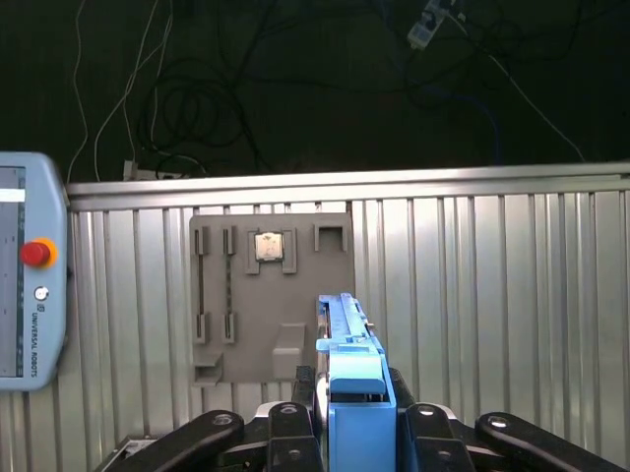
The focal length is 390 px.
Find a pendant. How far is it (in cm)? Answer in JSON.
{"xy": [30, 284], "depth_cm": 47.4}
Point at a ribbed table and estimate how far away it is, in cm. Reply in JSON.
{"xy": [492, 295], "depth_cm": 51.1}
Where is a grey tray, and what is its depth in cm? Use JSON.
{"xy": [284, 284], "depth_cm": 50.2}
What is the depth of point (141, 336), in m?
0.51
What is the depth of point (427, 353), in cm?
51.2
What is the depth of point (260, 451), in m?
0.10
